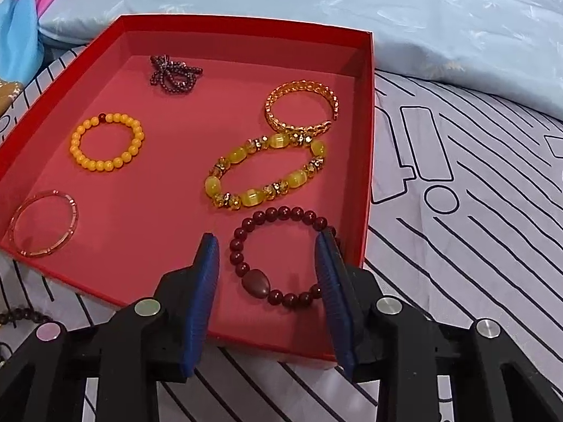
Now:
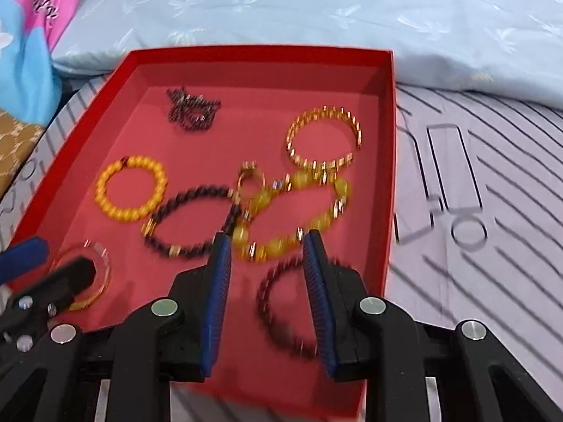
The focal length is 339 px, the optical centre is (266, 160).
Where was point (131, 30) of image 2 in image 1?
[121, 1]
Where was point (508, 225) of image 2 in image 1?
[480, 197]
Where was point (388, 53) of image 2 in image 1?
[369, 34]
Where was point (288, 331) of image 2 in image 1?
[263, 281]
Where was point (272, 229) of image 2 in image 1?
[248, 182]
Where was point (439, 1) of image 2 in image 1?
[417, 3]
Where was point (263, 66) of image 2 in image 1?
[248, 40]
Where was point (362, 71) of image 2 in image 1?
[342, 50]
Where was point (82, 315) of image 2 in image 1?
[42, 260]
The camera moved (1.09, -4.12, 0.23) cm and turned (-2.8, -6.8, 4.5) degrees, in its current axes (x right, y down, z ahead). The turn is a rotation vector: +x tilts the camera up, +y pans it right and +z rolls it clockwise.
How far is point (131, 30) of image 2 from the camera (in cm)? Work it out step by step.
In image 1: (121, 1)
Lens distortion: too large to triangulate
Depth by eye ≈ 34.1 cm
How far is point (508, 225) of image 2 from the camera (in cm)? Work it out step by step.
In image 1: (480, 197)
Lens distortion: too large to triangulate
Depth by eye ≈ 18.4 cm
